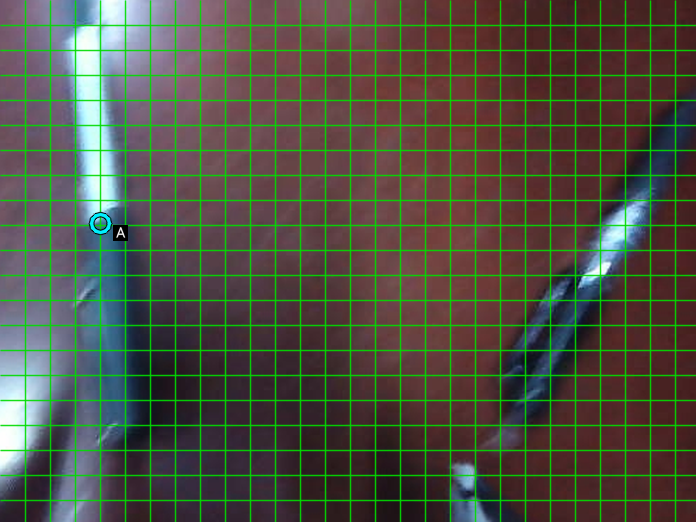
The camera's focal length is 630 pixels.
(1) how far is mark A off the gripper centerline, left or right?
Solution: Probably 3.6 centimeters left.
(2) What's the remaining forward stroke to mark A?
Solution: It's 8.7 centimeters.
